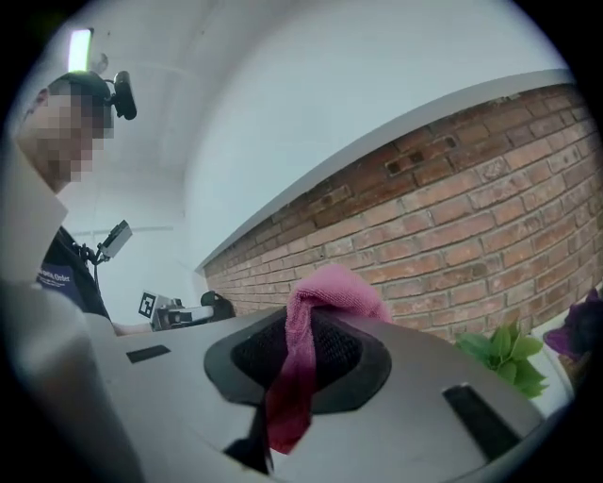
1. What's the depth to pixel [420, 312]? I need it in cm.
Maybe 33.1 centimeters.
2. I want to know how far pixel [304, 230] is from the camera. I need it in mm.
Around 595 millimeters.
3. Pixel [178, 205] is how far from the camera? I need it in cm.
The camera is 182.3 centimeters from pixel [178, 205].
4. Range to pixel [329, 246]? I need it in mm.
Somewhere near 528 millimeters.
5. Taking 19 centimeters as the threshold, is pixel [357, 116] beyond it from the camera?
yep
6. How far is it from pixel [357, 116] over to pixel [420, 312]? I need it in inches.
Best guess: 22.8 inches.
